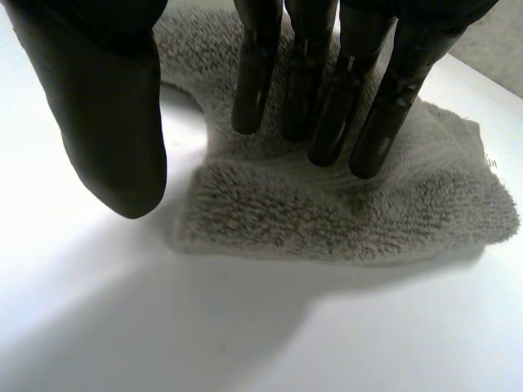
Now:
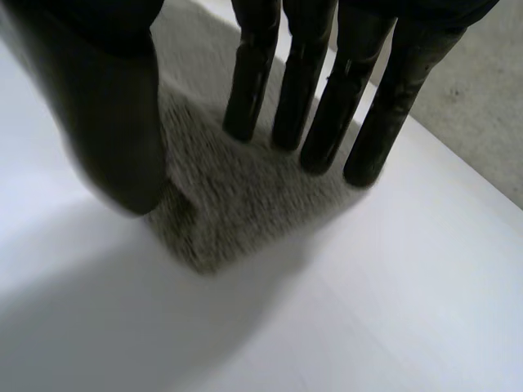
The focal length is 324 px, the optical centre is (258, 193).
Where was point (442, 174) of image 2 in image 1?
[471, 95]
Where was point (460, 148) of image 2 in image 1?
[490, 69]
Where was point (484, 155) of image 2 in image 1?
[515, 72]
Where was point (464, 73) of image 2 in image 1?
out of view
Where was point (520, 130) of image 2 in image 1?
out of view
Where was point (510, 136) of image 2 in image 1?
out of view
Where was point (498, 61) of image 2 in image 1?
out of view
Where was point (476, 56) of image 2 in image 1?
out of view
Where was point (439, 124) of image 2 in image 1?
[466, 50]
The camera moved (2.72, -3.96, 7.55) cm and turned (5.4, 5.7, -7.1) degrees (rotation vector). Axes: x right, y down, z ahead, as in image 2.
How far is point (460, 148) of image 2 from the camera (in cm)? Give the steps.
In image 1: (490, 69)
Lens distortion: small
Without the rotation = (490, 69) rotated by (-5.4, -5.7, 7.1) degrees = (450, 134)
Shift in y = 134 - 148 = -14 px
Pixels from centre = 134 - 193 = -59 px
Depth = (focal length * move down - pixels from centre * move ahead) / shift = (324 * (-3.96) - (-59) * 7.55) / (-14) = (-1283.04 - (-445.45)) / (-14) = -837.59 / (-14) = 59.8 cm
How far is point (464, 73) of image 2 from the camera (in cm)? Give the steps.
In image 1: out of view, so can't triangulate
Estimated depth: about 55.4 cm
